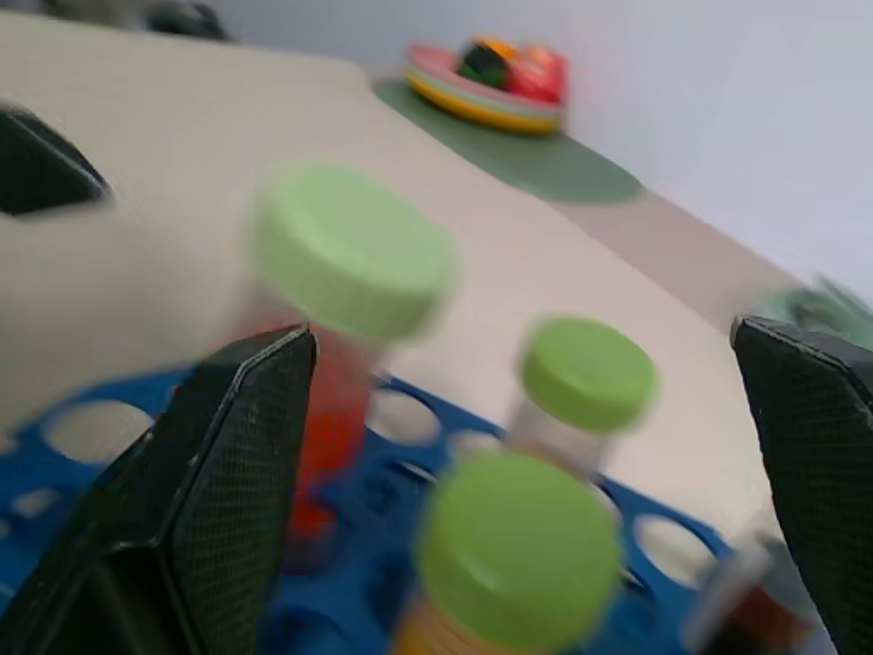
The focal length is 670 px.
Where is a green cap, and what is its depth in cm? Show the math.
Position in the image: (518, 542)
Opposite edges: (426, 521), (617, 585)
Apparent size = sqrt((617 - 426)^2 + (585 - 521)^2) = 201 px
True size: about 3.3 cm
Depth = focal length * true size / apparent size = 670 * 3.3 / 201 = 11.0 cm
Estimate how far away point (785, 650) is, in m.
0.17
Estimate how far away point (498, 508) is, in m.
0.11
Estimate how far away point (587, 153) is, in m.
0.77
